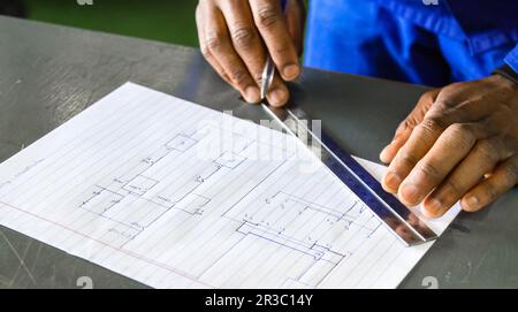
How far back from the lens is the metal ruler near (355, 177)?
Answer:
808 millimeters or so.
